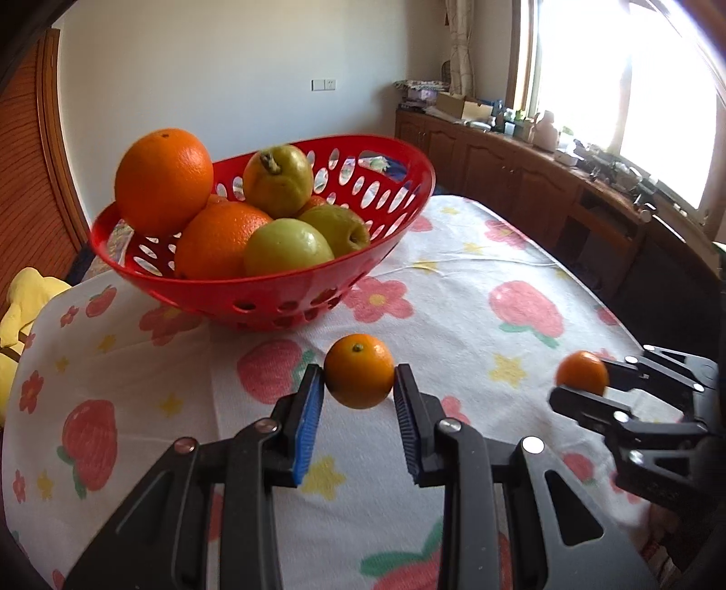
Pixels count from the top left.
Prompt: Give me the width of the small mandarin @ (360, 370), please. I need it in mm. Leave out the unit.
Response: 29

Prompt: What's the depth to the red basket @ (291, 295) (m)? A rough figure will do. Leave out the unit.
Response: 0.12

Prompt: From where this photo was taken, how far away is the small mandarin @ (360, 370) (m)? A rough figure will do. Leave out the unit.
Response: 0.11

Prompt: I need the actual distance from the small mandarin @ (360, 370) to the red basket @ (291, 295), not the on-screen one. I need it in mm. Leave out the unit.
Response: 44

